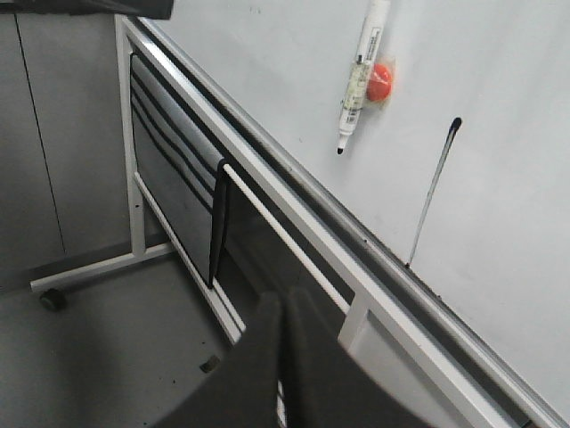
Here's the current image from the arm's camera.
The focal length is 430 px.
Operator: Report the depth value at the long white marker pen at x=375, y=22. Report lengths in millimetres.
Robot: 328mm.
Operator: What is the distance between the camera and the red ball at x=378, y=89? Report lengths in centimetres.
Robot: 33.8cm.
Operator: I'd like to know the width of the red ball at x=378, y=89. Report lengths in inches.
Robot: 0.7in.
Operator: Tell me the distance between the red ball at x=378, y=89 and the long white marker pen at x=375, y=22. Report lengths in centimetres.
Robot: 4.8cm.
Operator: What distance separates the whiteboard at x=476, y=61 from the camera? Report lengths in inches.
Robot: 10.8in.
